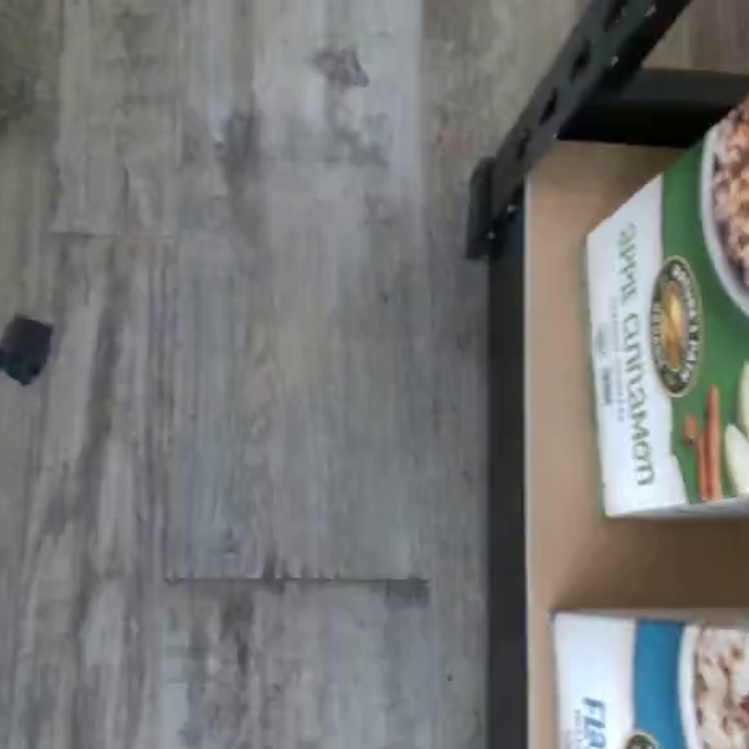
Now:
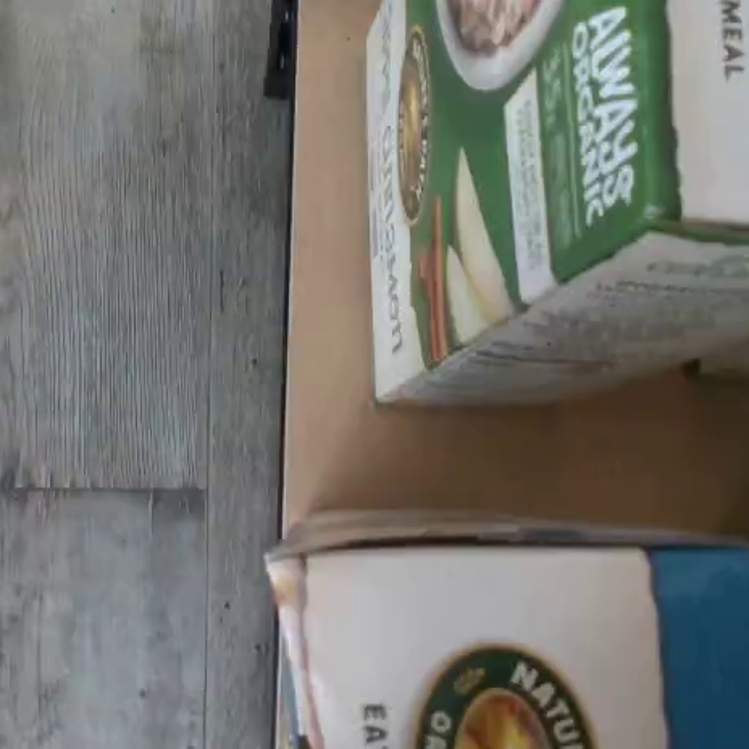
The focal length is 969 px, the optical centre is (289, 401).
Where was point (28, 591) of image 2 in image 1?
[288, 665]
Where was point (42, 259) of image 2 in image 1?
[291, 391]
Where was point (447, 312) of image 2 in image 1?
[726, 470]
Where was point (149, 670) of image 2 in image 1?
[388, 732]
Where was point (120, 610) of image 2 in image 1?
[363, 682]
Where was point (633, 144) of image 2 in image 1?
out of view
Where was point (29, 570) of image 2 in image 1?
[289, 648]
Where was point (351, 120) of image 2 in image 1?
[570, 294]
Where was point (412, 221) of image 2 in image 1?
[674, 394]
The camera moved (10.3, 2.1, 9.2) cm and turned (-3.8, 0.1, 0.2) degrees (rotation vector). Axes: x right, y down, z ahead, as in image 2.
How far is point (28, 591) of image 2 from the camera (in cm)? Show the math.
Same point in image 1: (288, 665)
Lens distortion: small
Corrected for the turn = (288, 665) rotated by (3.8, -0.1, -0.2) degrees = (287, 597)
Parallax in x = 287 - 28 = 259 px
Pixels from centre = 287 - 289 = -2 px
Depth = (focal length * move right - pixels from centre * move ahead) / parallax = (969 * 10.3 - (-2) * 9.2) / 259 = (9980.7 - (-18.4)) / 259 = 9999.1 / 259 = 38.6 cm
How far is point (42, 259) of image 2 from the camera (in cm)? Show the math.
Same point in image 1: (291, 391)
Lens distortion: small
Corrected for the turn = (291, 391) rotated by (3.8, -0.1, -0.2) degrees = (289, 327)
Parallax in x = 289 - 42 = 247 px
Pixels from centre = 289 - 289 = 0 px
Depth = (focal length * move right - pixels from centre * move ahead) / parallax = (969 * 10.3 - 0 * 9.2) / 247 = (9980.7 - 0) / 247 = 9980.7 / 247 = 40.4 cm
